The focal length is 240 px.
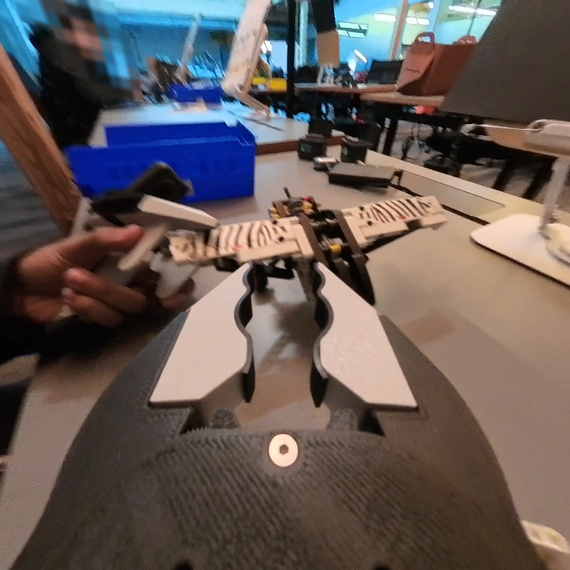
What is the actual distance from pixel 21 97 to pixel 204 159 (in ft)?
5.220

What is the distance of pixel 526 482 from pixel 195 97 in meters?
2.069

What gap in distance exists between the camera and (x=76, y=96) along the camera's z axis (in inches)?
57.90

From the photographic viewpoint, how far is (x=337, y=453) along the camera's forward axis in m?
0.049

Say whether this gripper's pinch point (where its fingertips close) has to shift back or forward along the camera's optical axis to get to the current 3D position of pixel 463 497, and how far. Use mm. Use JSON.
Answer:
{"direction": "back", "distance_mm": 109}

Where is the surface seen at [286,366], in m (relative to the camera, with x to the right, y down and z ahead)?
(0.001, 0.068, 0.201)

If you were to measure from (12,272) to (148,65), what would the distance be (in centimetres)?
289.7

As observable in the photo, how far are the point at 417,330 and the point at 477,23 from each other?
22.435ft

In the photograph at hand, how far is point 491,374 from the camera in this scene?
0.643ft

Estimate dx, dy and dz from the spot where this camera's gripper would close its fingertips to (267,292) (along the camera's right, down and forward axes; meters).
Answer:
(-0.019, 0.023, 0.115)

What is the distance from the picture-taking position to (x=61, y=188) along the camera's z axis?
4.700 feet

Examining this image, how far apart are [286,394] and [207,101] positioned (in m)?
1.976

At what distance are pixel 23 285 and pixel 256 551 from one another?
0.836ft

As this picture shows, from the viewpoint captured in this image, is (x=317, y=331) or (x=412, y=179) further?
(x=412, y=179)

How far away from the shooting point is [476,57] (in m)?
0.309

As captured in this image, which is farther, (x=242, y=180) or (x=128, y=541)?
(x=242, y=180)

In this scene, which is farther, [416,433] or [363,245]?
[363,245]

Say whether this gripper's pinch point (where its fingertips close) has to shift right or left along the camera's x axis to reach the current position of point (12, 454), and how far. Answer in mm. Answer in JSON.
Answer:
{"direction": "left", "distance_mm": 175}

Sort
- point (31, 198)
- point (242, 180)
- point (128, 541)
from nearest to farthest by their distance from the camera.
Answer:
point (128, 541)
point (242, 180)
point (31, 198)

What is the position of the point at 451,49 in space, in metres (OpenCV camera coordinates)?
(1.105, -1.560, 1.582)

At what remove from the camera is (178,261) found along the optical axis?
0.160 meters

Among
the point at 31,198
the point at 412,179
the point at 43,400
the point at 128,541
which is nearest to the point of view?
the point at 128,541

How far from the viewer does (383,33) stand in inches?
195.73

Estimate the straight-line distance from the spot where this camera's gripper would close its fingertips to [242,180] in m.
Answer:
0.350

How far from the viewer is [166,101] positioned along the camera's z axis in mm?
1987

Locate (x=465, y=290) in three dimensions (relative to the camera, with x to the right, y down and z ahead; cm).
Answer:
(20.5, 0.7, 27.1)

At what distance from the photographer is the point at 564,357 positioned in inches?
8.15
